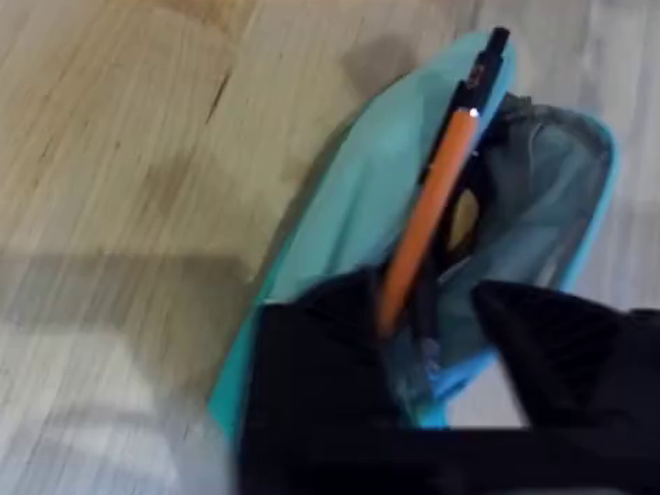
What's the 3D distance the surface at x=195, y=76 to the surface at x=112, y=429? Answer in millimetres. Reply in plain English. Estimated: 176mm.
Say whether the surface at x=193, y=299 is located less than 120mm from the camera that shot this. no
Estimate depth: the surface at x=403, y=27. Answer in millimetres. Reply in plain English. Roughly 321mm.
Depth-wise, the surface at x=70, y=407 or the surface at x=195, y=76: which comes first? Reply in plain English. Pretty sure it's the surface at x=70, y=407.
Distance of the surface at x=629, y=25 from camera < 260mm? no
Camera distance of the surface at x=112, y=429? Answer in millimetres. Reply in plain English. It's 219mm away.
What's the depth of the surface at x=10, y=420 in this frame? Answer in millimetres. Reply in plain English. Close to 205mm.
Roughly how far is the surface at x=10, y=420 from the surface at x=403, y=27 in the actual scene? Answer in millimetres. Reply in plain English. Estimated: 298mm.
